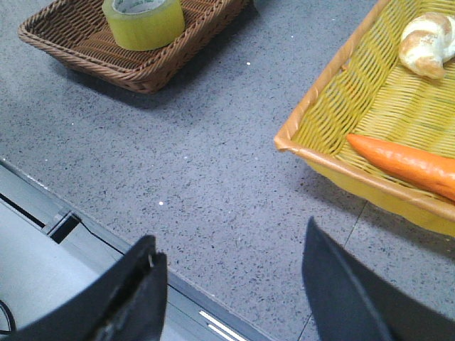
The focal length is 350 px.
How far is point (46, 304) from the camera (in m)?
1.151
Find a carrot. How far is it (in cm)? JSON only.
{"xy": [405, 162], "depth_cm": 30.9}
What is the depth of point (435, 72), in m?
0.394
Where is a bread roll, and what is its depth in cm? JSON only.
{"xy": [426, 44], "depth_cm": 39.4}
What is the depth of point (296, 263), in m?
0.310
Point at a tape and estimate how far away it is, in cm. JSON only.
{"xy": [146, 25], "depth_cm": 48.1}
